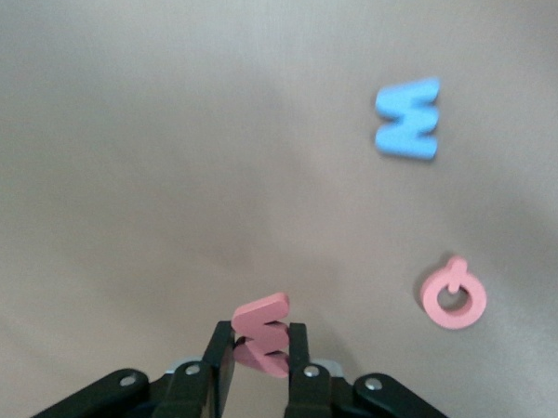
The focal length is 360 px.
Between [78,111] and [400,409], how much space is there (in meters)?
0.238

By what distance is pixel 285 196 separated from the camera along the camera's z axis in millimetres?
210

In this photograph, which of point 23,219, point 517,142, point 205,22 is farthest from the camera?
point 23,219

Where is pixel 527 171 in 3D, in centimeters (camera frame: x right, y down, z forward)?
(12.9, -2.0, 18.5)

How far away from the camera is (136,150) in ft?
0.735

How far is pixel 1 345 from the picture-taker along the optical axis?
258 millimetres

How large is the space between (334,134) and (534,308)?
144 mm

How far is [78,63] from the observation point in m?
0.225

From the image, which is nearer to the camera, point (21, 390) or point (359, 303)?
point (359, 303)

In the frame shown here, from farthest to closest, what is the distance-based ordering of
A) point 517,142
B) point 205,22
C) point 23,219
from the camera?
point 23,219 → point 205,22 → point 517,142

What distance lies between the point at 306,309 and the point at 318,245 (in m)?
0.040

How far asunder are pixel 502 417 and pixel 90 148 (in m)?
0.294

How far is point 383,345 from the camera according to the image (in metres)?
0.207

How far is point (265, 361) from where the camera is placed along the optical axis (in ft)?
0.481

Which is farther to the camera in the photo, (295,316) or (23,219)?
(23,219)

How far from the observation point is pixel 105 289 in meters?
0.238

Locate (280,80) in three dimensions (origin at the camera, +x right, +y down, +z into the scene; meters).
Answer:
(0.001, -0.072, 0.204)

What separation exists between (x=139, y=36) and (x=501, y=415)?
1.000 feet

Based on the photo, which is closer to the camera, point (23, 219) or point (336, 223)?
point (336, 223)

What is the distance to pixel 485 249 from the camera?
0.192 m

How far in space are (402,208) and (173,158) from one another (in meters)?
0.137

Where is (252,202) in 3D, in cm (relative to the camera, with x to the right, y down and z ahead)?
(-1.6, -0.4, 21.3)

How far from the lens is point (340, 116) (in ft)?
0.655
